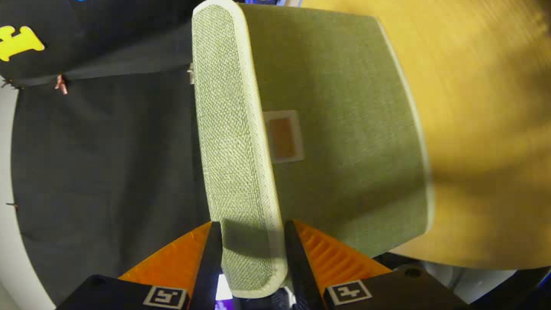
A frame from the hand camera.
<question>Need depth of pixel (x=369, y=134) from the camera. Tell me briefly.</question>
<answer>Depth: 197 mm.</answer>
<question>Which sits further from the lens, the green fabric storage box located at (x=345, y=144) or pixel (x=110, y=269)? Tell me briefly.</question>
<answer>The farther one is pixel (x=110, y=269).</answer>
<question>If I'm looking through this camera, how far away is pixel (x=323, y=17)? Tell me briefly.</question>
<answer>198 mm from the camera.</answer>
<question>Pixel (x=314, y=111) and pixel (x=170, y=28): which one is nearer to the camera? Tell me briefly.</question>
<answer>That would be pixel (x=314, y=111).</answer>
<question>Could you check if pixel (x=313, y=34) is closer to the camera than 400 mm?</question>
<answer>Yes.</answer>
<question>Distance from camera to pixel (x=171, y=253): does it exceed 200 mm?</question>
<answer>No.</answer>
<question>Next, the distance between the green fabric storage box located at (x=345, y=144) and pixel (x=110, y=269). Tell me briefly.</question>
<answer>Around 1179 mm, point to point.</answer>
